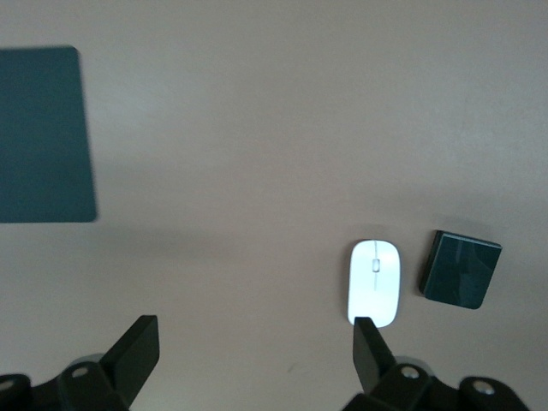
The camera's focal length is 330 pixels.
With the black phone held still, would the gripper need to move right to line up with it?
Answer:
yes
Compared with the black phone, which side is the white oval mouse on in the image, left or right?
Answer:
left
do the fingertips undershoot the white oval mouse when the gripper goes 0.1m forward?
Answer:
yes
